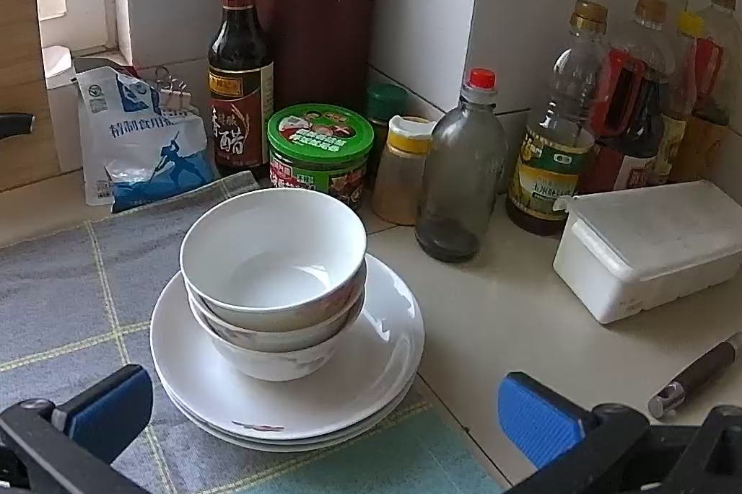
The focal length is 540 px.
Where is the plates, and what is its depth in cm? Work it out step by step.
Location: (382, 368)
Opposite edges: (156, 370), (423, 346)
Size in pixels = √((423 - 156)² + (370 - 346)²) = 268 px
Real size ≈ 17.4 cm
Distance = focal length × real size / size in pixels = 540 × 17.4 / 268 = 35.1 cm
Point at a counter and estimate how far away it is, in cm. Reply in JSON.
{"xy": [527, 332], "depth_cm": 42.4}
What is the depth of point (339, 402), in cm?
32.7
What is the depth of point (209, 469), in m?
0.31
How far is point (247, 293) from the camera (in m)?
0.34
